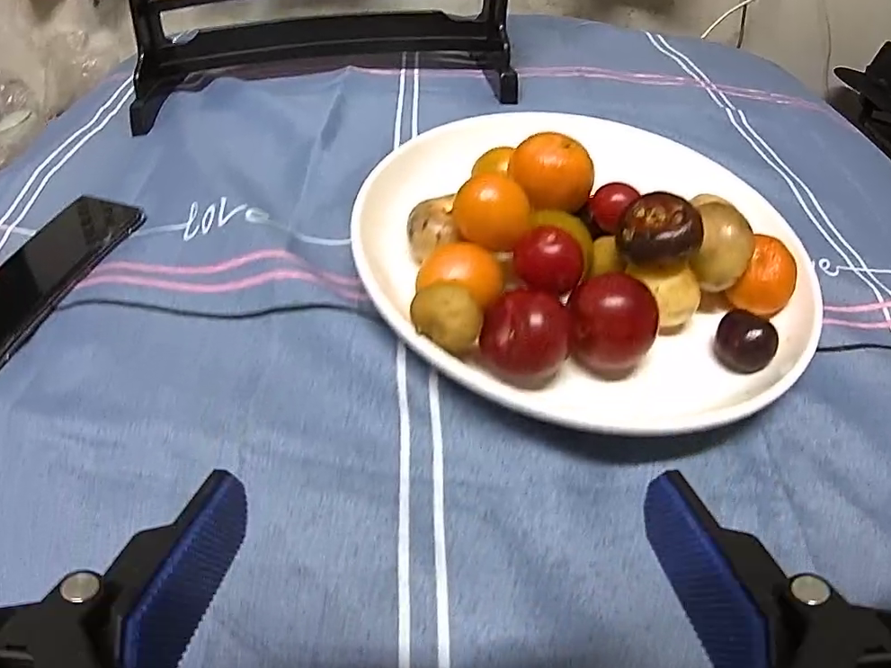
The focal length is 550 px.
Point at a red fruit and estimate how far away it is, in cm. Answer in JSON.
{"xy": [610, 310], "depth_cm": 22.0}
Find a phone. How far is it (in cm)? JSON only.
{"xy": [56, 257], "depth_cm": 28.4}
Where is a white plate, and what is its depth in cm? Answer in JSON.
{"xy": [680, 387], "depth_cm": 23.5}
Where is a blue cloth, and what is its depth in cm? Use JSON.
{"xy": [445, 667], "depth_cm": 15.6}
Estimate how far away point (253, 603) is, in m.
0.167
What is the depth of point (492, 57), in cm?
48.5
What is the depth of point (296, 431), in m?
0.219
